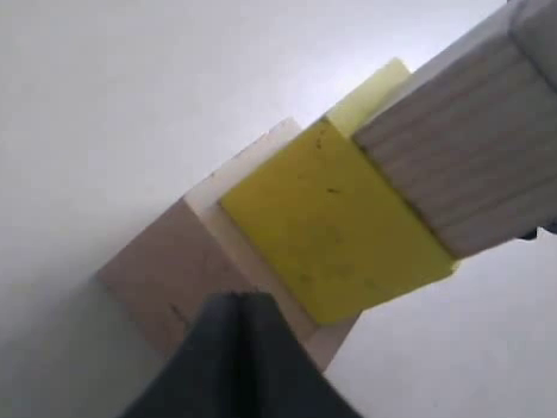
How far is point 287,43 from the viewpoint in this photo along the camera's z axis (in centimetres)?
41.4

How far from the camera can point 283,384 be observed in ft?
0.275

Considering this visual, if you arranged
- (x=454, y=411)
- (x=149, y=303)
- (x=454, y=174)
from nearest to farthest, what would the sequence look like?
1. (x=454, y=174)
2. (x=149, y=303)
3. (x=454, y=411)

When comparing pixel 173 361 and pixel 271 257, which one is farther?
pixel 271 257

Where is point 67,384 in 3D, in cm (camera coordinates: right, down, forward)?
(-8.3, 6.9, 23.1)

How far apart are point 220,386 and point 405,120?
4.02 inches

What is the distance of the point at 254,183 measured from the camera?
19.6 centimetres

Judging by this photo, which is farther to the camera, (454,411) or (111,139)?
(454,411)

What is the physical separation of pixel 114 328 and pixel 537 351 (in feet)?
1.040

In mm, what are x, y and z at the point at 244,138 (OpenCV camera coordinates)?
(-20, -42, 348)

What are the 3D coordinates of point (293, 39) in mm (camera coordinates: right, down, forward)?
(11, -122, 420)

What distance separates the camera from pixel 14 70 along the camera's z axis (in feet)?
0.893

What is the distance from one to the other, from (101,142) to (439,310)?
240 mm

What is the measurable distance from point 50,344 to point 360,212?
5.44 inches

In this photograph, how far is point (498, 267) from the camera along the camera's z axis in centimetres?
45.5

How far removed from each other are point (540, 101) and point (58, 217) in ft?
0.649

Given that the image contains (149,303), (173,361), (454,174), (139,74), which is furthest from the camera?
(139,74)

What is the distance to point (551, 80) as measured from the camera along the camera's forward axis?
0.463 ft

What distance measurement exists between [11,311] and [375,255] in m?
0.145

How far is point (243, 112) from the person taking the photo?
35.6 centimetres

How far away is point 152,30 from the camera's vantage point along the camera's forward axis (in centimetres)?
33.8

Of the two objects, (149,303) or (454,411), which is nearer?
(149,303)

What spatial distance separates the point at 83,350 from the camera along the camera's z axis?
0.788ft
